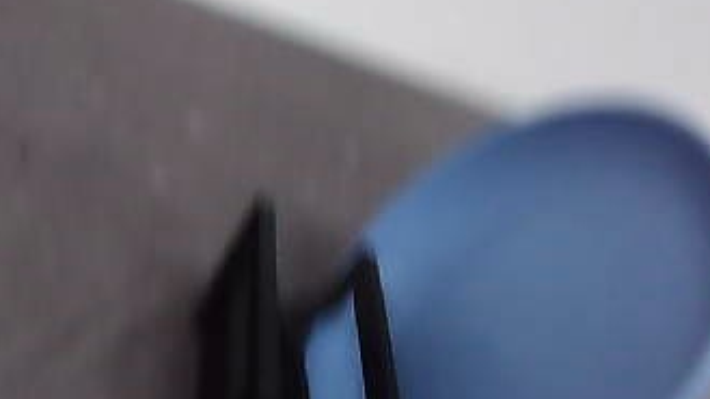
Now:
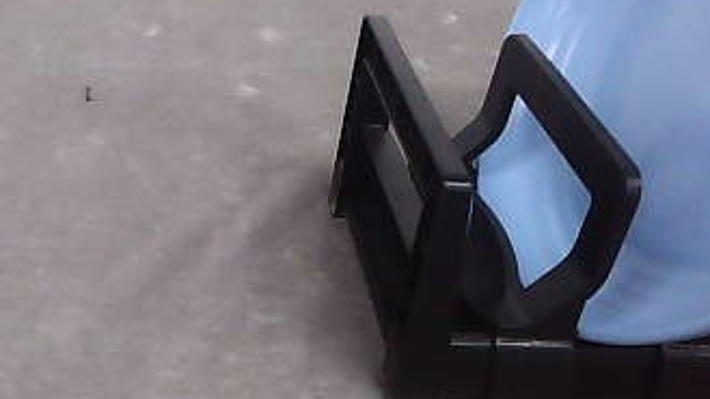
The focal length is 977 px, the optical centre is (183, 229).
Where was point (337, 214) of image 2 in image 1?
[193, 334]
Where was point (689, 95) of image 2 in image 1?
[476, 335]
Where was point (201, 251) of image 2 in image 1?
[75, 339]
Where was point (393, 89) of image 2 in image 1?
[254, 280]
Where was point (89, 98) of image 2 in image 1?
[24, 154]
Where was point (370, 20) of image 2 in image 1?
[259, 201]
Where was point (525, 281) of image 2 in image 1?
out of view
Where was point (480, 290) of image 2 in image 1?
out of view
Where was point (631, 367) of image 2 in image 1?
out of view
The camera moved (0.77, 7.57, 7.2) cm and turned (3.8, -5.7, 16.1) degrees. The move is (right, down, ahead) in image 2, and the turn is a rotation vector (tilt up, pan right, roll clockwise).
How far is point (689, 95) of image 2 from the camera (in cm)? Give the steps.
In image 1: (476, 335)
Lens distortion: small
Without the rotation = (476, 335) rotated by (-3.8, 5.7, -16.1) degrees = (615, 302)
Parallax in y = 302 - 95 = 207 px
Pixels from centre = 302 - 229 = 73 px
Depth = (focal length * move down - pixels from centre * move ahead) / parallax = (977 * 7.57 - 73 * 7.2) / 207 = (7395.89 - 525.6) / 207 = 6870.29 / 207 = 33.2 cm
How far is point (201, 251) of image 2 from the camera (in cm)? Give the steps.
In image 1: (75, 339)
Lens distortion: small
Without the rotation = (75, 339) rotated by (-3.8, 5.7, -16.1) degrees = (215, 416)
Parallax in y = 416 - 251 = 165 px
Pixels from centre = 416 - 229 = 187 px
Depth = (focal length * move down - pixels from centre * move ahead) / parallax = (977 * 7.57 - 187 * 7.2) / 165 = (7395.89 - 1346.4) / 165 = 6049.49 / 165 = 36.7 cm
